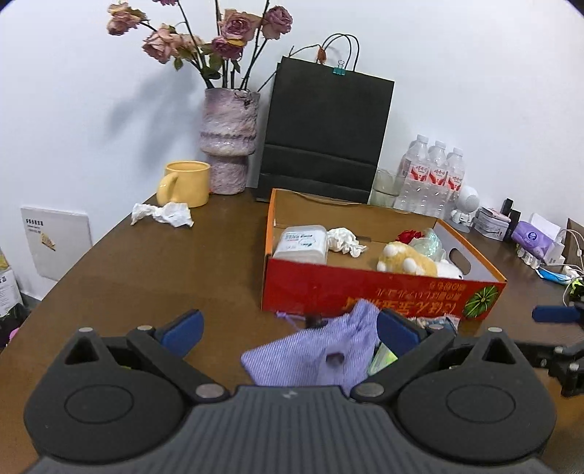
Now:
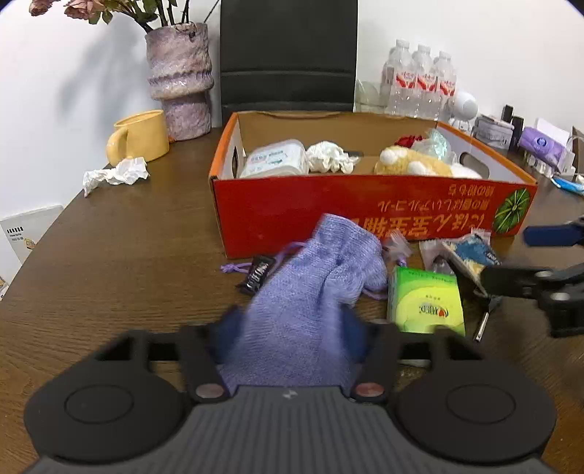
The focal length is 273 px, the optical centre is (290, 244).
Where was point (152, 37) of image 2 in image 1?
[212, 94]
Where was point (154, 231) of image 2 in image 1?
[200, 276]
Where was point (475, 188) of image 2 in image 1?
[450, 285]
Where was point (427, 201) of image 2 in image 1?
[412, 291]
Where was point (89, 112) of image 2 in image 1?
[136, 141]
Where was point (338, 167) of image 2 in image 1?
[348, 249]
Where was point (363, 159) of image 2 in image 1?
[370, 246]
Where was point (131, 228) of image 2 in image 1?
[179, 268]
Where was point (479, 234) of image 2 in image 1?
[450, 318]
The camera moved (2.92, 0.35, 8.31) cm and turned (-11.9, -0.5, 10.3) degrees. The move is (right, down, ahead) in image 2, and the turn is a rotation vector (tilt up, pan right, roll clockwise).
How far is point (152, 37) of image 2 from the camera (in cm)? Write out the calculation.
In image 1: (212, 94)
Lens distortion: too large to triangulate
Depth by eye ~ 34.2 cm
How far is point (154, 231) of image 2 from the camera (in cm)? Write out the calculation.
In image 1: (200, 276)
Lens distortion: too large to triangulate
Depth by eye ~ 25.0 cm
